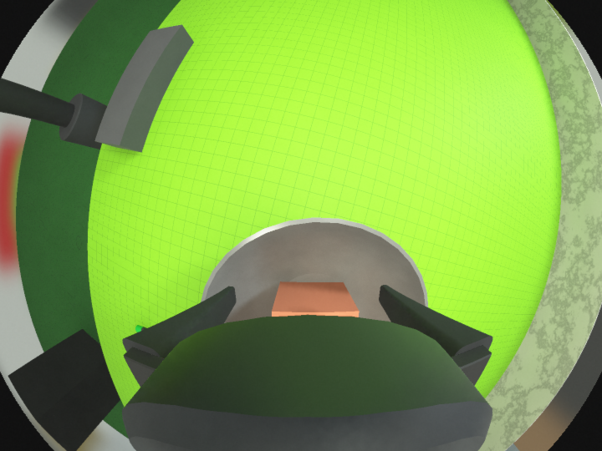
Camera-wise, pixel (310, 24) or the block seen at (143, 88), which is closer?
The block seen at (143, 88).

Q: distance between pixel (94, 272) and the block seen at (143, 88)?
About 272 mm.

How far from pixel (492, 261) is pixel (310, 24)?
About 393 mm.

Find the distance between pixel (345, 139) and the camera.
About 187 mm.

